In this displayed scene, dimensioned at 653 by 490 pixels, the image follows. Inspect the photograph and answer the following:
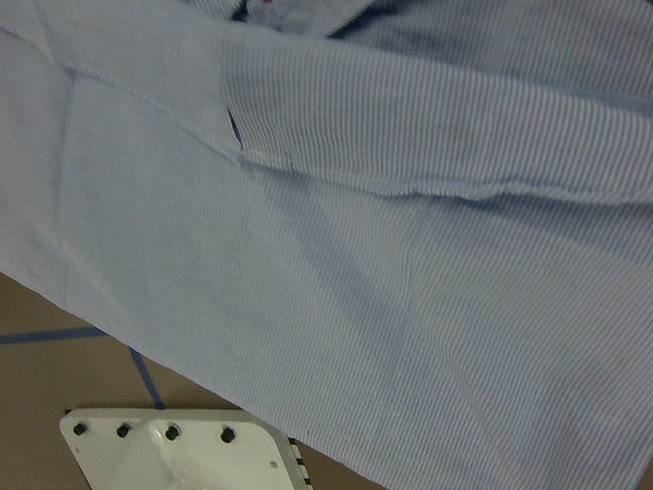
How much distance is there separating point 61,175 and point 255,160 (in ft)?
0.54

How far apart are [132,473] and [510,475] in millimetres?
309

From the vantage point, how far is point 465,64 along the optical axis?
0.26 meters

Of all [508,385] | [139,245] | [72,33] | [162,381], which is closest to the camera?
[508,385]

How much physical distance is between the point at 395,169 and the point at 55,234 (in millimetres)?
282

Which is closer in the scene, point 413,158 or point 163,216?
point 413,158

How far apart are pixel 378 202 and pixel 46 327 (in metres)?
0.35

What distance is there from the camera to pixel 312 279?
0.32m

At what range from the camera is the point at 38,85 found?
361mm

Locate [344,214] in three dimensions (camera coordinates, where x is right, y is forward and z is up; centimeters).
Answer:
(1.1, 30.2, 1.8)

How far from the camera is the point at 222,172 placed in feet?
1.08

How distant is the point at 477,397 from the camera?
0.29m

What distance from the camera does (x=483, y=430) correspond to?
0.30 meters

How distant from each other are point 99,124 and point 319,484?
1.017 ft

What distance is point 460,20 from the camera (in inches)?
9.77

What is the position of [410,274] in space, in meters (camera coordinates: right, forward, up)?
(0.046, 0.291, -0.016)

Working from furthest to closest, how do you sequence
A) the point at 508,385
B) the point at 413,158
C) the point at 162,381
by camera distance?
the point at 162,381, the point at 508,385, the point at 413,158

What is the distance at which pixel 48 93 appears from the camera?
36.0 centimetres

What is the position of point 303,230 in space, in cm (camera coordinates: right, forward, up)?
(-1.4, 32.0, 0.9)

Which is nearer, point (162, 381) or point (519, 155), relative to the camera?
point (519, 155)

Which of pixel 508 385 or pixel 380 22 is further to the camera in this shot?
pixel 508 385

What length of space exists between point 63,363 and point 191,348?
0.575 feet

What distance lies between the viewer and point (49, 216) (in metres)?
0.41
